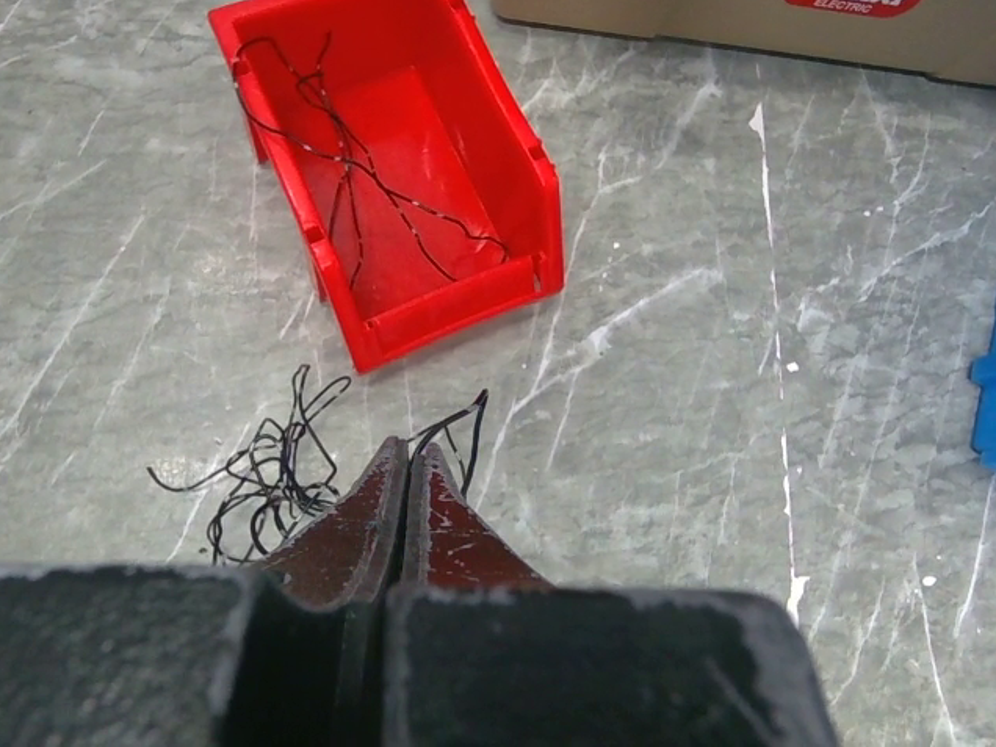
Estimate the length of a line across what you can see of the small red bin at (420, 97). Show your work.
Real span ~ 11.8 cm
Edge pixels: (286, 192), (513, 98)
Span in pixels = sqrt((513 - 286)**2 + (192 - 98)**2) = 246 px
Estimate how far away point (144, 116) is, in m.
0.383
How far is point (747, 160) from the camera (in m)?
0.428
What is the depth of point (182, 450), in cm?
34.8
